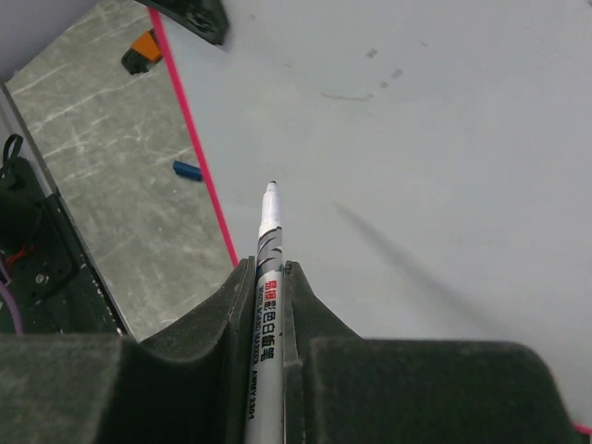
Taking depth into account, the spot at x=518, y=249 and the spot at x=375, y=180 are 7.6cm apart.
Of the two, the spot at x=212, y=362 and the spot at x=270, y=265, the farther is the spot at x=270, y=265.
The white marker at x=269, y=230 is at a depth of 15.4cm.
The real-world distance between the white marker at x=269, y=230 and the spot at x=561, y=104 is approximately 12.0cm.
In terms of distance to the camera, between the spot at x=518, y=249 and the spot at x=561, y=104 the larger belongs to the spot at x=518, y=249.
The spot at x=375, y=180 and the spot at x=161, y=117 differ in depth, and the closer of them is the spot at x=375, y=180.
